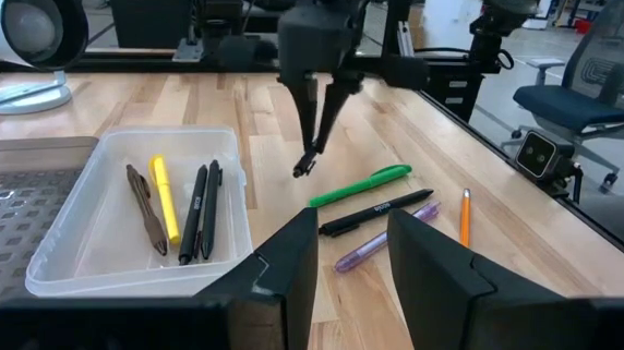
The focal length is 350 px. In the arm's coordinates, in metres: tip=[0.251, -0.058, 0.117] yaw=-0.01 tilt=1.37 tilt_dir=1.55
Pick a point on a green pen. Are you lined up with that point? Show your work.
Green pen: at (362, 185)
Going straight down, the gripper lands: below the image
Offset right in the image ≈ 0.047 m
Offset up in the image ≈ 0.238 m
Image right, in the arm's axes = (cos(yaw), sin(yaw)) = (cos(-0.01), sin(-0.01)) = (1.000, -0.010)
Image up, in the arm's axes = (-sin(yaw), cos(yaw)) = (0.010, 1.000)
Move = offset right × image right + offset up × image up = 0.047 × (1.000, -0.010) + 0.238 × (0.010, 1.000) = (0.049, 0.238) m
Target = tip + move = (0.251, -0.058) + (0.049, 0.238) = (0.300, 0.180) m
Length of the move = √(0.049² + 0.238²) = 0.243 m
Lined up (within 0.02 m)? 0.243 ≥ 0.02, so no
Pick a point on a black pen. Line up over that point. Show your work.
Black pen: at (375, 213)
Going straight down, the gripper lands: below the image
Offset right in the image ≈ 0.055 m
Offset up in the image ≈ 0.192 m
Image right, in the arm's axes = (cos(yaw), sin(yaw)) = (cos(-0.01), sin(-0.01)) = (1.000, -0.010)
Image up, in the arm's axes = (-sin(yaw), cos(yaw)) = (0.010, 1.000)
Move = offset right × image right + offset up × image up = 0.055 × (1.000, -0.010) + 0.192 × (0.010, 1.000) = (0.057, 0.191) m
Target = tip + move = (0.251, -0.058) + (0.057, 0.191) = (0.308, 0.133) m
Length of the move = √(0.057² + 0.191²) = 0.199 m
Lined up before the move (within 0.02 m)? 0.199 ≥ 0.02, so no
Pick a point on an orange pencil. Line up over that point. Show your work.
Orange pencil: at (464, 215)
Going straight down, the gripper lands: below the image
Offset right in the image ≈ 0.140 m
Offset up in the image ≈ 0.185 m
Image right, in the arm's axes = (cos(yaw), sin(yaw)) = (cos(-0.01), sin(-0.01)) = (1.000, -0.010)
Image up, in the arm's axes = (-sin(yaw), cos(yaw)) = (0.010, 1.000)
Move = offset right × image right + offset up × image up = 0.140 × (1.000, -0.010) + 0.185 × (0.010, 1.000) = (0.142, 0.184) m
Target = tip + move = (0.251, -0.058) + (0.142, 0.184) = (0.393, 0.126) m
Length of the move = √(0.142² + 0.184²) = 0.232 m
Lined up before the move (within 0.02 m)? 0.232 ≥ 0.02, so no
